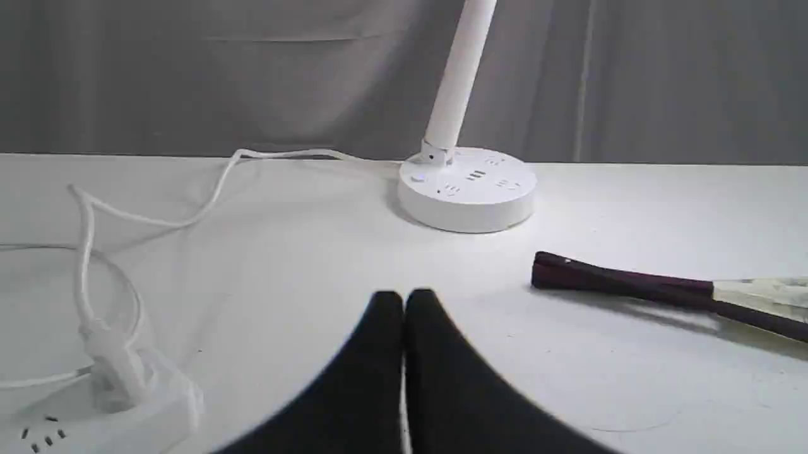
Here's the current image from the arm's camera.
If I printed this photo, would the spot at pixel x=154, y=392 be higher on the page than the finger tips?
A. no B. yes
A
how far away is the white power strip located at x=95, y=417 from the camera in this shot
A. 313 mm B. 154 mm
A
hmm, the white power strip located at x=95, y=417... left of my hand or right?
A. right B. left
B
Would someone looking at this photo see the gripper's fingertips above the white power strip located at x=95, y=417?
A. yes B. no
A
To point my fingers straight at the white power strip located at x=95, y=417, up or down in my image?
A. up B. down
B
